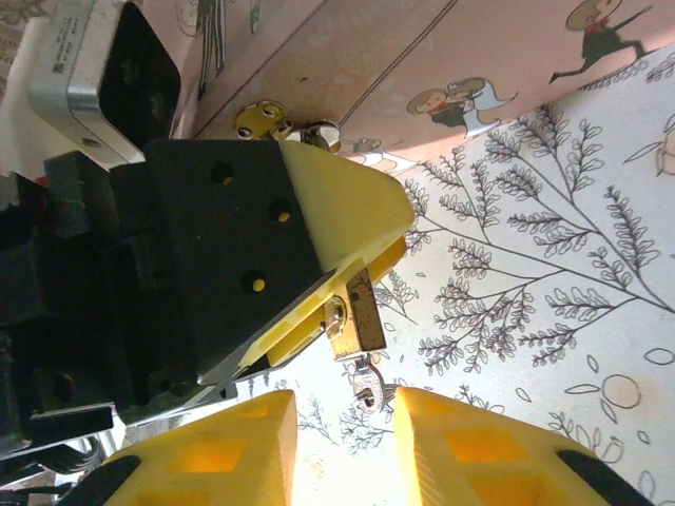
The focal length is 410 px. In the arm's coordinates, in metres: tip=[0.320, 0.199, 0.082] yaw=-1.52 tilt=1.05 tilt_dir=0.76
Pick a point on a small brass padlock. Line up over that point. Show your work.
Small brass padlock: pixel (357, 316)
Going straight down, the gripper lands at: (500, 393)
Error right in the image ≈ -0.008 m
Error up in the image ≈ 0.022 m
Image right, in the arm's axes = (cos(yaw), sin(yaw)) = (cos(-1.52), sin(-1.52)) = (0.051, -0.999)
Image up, in the arm's axes = (-sin(yaw), cos(yaw)) = (0.999, 0.051)
Move = error right × image right + error up × image up = -0.008 × (0.051, -0.999) + 0.022 × (0.999, 0.051) = (0.022, 0.009) m
Target = tip + move = (0.320, 0.199) + (0.022, 0.009) = (0.342, 0.208) m
Distance to move = √(0.022² + 0.009²) = 0.024 m
Lined up before moving (within 0.02 m)? 0.024 ≥ 0.02, so no
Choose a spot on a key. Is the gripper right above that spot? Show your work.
Key: pixel (366, 382)
Going straight down, the gripper lands at: (500, 393)
Error right in the image ≈ -0.064 m
Error up in the image ≈ 0.003 m
Image right, in the arm's axes = (cos(yaw), sin(yaw)) = (cos(-1.52), sin(-1.52)) = (0.051, -0.999)
Image up, in the arm's axes = (-sin(yaw), cos(yaw)) = (0.999, 0.051)
Move = error right × image right + error up × image up = -0.064 × (0.051, -0.999) + 0.003 × (0.999, 0.051) = (0.000, 0.064) m
Target = tip + move = (0.320, 0.199) + (0.000, 0.064) = (0.320, 0.263) m
Distance to move = √(0.000² + 0.064²) = 0.064 m
Lined up (within 0.02 m)? 0.064 ≥ 0.02, so no
